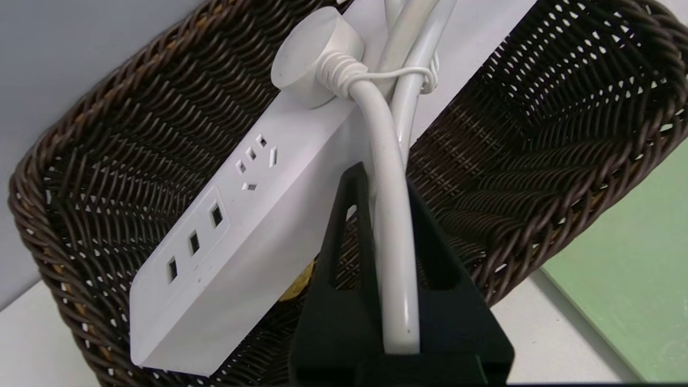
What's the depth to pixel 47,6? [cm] 15.6 centimeters
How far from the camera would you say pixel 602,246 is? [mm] 234 millimeters
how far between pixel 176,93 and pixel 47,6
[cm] 6.4 centimeters
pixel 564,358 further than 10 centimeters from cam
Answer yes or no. yes
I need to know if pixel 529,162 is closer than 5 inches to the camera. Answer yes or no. no
